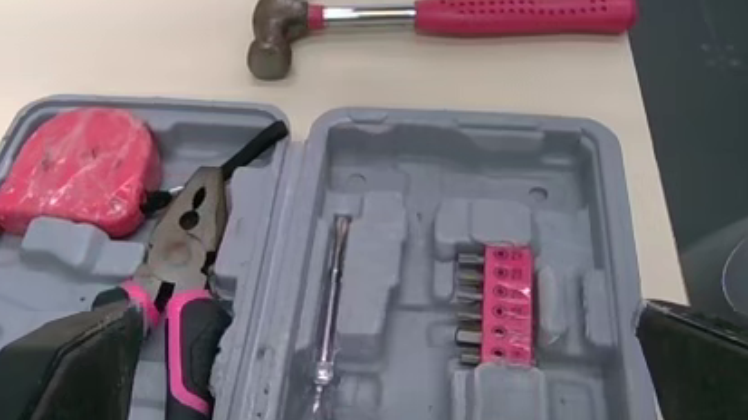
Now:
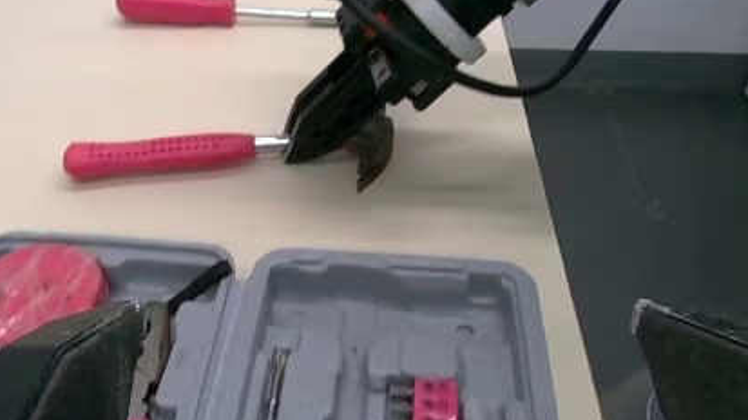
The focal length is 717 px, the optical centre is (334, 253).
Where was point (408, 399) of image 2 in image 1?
[478, 267]
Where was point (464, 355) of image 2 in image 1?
[538, 221]
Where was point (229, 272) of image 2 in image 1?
[284, 134]
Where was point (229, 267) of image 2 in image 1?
[284, 128]
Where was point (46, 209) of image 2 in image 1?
[89, 69]
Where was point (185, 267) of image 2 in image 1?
[238, 129]
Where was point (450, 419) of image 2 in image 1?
[523, 289]
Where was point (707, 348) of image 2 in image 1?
on the gripper
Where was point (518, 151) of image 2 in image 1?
out of view
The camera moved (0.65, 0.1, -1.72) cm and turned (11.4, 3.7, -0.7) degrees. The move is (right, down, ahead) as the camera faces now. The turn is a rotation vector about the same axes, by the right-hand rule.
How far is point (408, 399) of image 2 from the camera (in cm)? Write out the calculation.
Match in image 1: (478, 267)
Lens distortion: small
Without the rotation = (478, 267) rotated by (-11.4, -3.7, 0.7) degrees = (432, 413)
Parallax in x = 432 - 408 = 24 px
Pixels from centre = 432 - 334 = 98 px
Depth = (focal length * move right - pixels from centre * move ahead) / parallax = (717 * 0.65 - 98 * (-1.72)) / 24 = (466.05 - (-168.56)) / 24 = 634.61 / 24 = 26.4 cm
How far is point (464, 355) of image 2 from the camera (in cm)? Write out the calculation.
Match in image 1: (538, 221)
Lens distortion: small
Without the rotation = (538, 221) rotated by (-11.4, -3.7, 0.7) degrees = (490, 366)
Parallax in x = 490 - 464 = 26 px
Pixels from centre = 490 - 334 = 156 px
Depth = (focal length * move right - pixels from centre * move ahead) / parallax = (717 * 0.65 - 156 * (-1.72)) / 26 = (466.05 - (-268.32)) / 26 = 734.37 / 26 = 28.2 cm
